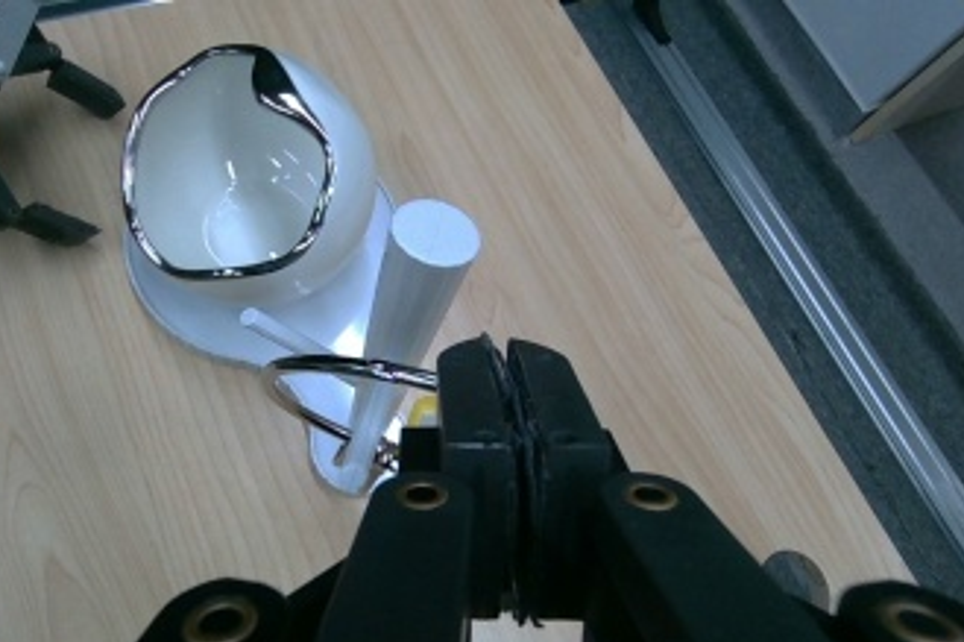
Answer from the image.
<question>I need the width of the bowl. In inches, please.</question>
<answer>The breadth of the bowl is about 5.1 inches.</answer>
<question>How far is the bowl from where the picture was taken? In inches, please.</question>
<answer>The estimated depth of the bowl from the camera is 15.1 inches.</answer>
